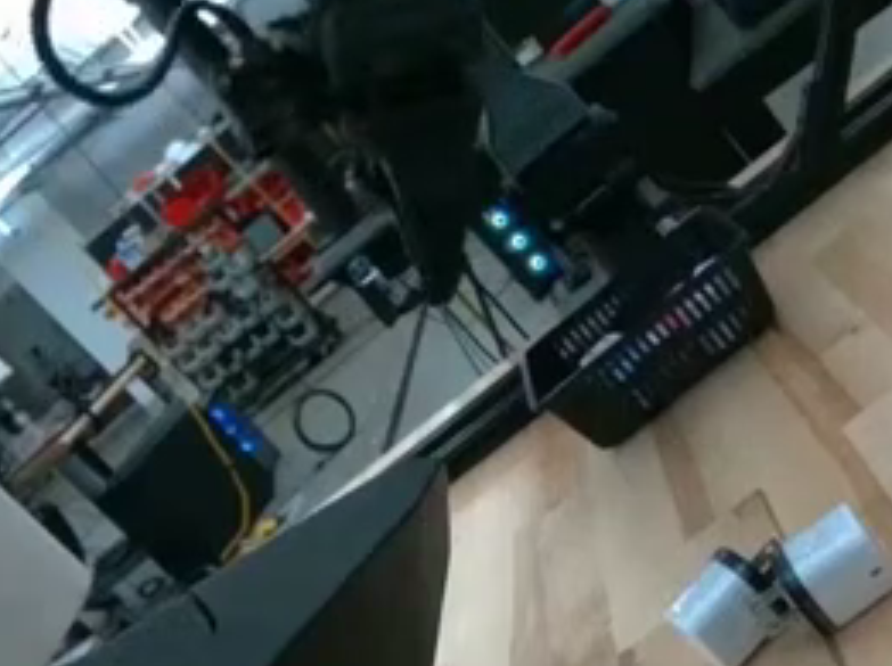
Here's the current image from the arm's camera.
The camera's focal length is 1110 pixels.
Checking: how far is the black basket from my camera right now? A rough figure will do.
~24 in
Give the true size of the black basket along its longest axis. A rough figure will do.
~5 in
